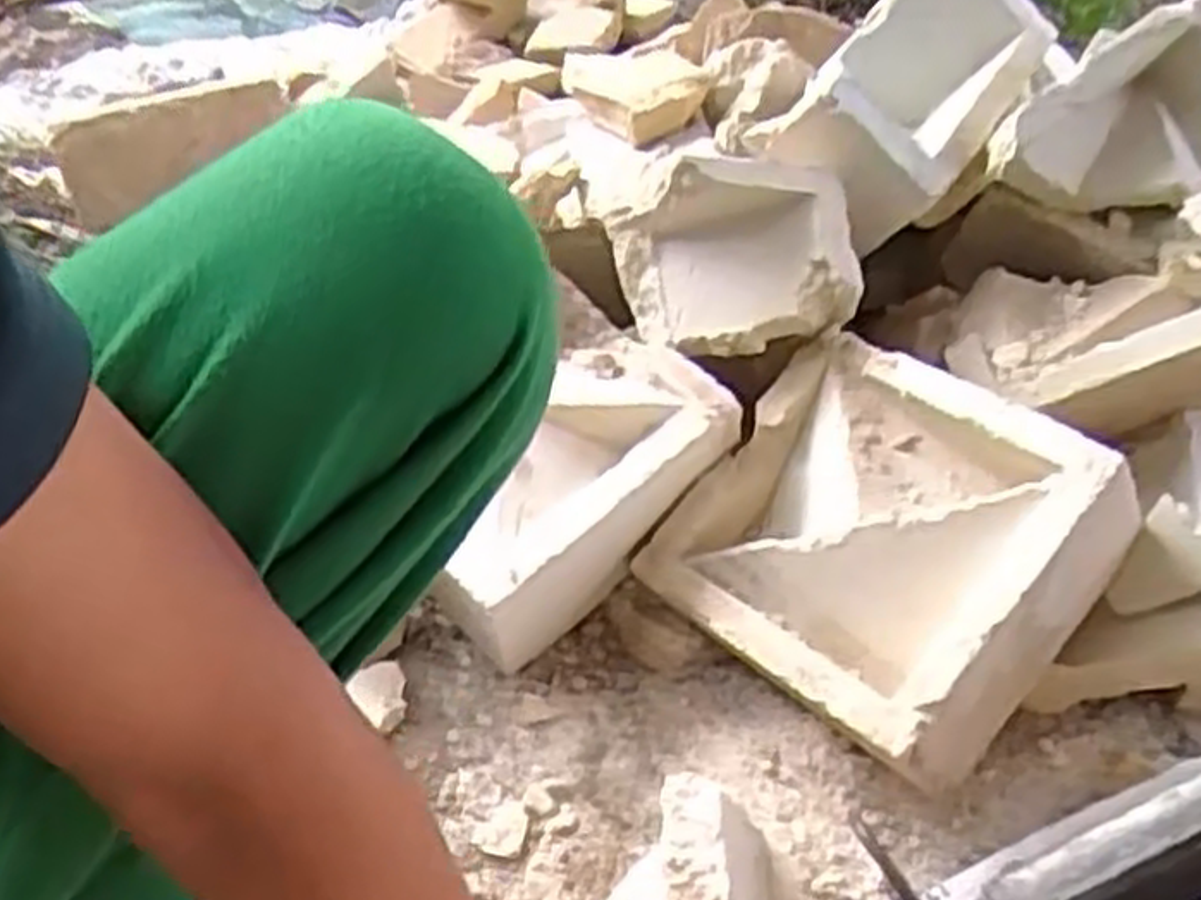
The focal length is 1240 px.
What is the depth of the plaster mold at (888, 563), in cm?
72.4
